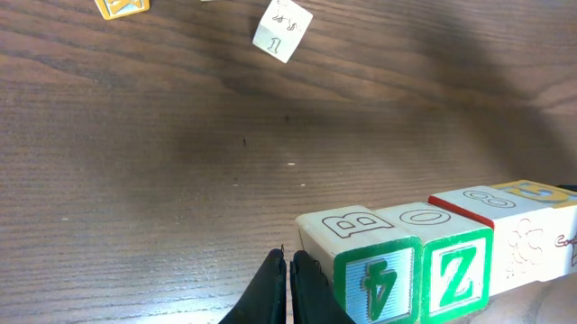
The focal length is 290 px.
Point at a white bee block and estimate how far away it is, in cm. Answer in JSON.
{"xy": [283, 25], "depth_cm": 20.0}
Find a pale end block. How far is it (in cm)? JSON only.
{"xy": [365, 251], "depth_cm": 7.9}
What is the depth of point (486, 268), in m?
0.096
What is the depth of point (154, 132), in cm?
19.2
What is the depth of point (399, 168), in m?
0.251
